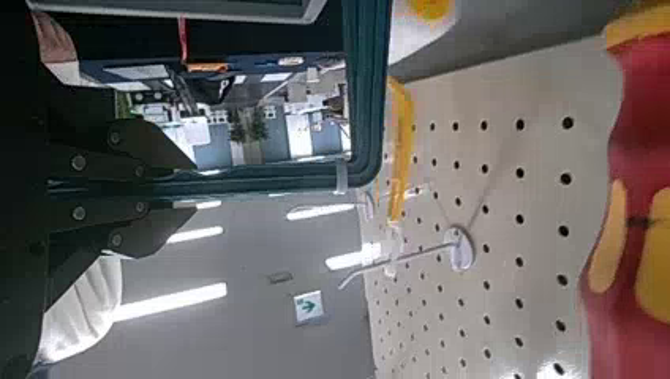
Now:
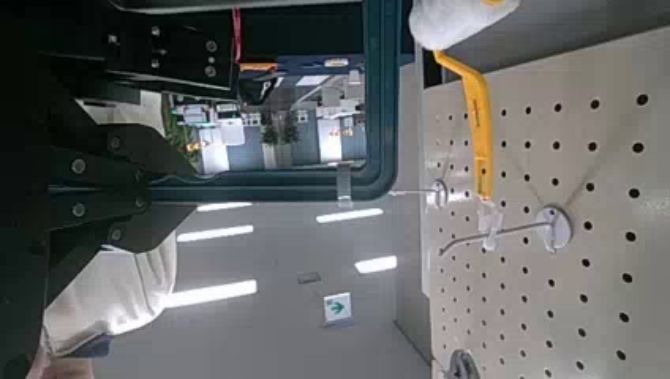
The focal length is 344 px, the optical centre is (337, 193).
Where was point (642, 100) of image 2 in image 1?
[520, 125]
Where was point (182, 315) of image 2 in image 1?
[151, 323]
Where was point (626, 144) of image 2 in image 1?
[511, 168]
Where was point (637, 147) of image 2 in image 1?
[519, 173]
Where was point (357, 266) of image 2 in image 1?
[328, 262]
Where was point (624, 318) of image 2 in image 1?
[519, 343]
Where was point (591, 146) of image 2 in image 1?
[484, 168]
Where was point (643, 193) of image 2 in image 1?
[526, 219]
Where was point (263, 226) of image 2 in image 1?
[233, 227]
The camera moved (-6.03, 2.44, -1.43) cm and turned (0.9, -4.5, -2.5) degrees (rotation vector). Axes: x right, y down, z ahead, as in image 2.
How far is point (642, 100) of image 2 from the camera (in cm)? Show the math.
Match in image 1: (520, 125)
Lens distortion: small
With the camera's turn undone = (520, 125) rotated by (-0.9, 4.5, 2.5) degrees = (559, 137)
Parallax in x = 559 − 642 = -83 px
Pixels from centre = 559 − 337 = 222 px
Depth = (focal length × move right − pixels from centre × move ahead) ÷ parallax = (344 × (-6.03) − 222 × (-1.43)) ÷ (-83) = (-2074.32 − (-317.46)) ÷ (-83) = -1756.86 ÷ (-83) = 21.2 cm
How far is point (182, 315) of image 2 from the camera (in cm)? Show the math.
Match in image 1: (151, 323)
Lens distortion: small
With the camera's turn undone = (151, 323) rotated by (-0.9, 4.5, 2.5) degrees = (178, 317)
Parallax in x = 178 − 182 = -4 px, too small to triangulate
Estimated depth ≈ 346.6 cm
